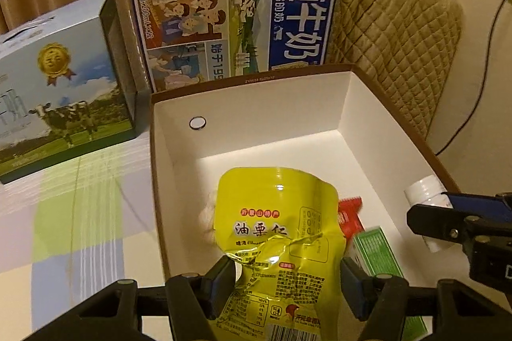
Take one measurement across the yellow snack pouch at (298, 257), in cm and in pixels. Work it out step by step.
Actual size ≈ 5.6 cm
Endpoints: (230, 257), (340, 258)
Apparent size = √((340 - 230)² + (258 - 257)²) = 110 px
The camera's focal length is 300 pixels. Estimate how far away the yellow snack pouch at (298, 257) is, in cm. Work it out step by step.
Distance = focal length × actual size / apparent size = 300 × 5.6 / 110 = 15.3 cm
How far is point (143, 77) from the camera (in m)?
0.451
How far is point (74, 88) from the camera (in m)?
0.285
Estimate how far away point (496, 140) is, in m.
0.592
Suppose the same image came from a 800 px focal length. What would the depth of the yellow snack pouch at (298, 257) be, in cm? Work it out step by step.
Distance = focal length × actual size / apparent size = 800 × 5.6 / 110 = 40.7 cm
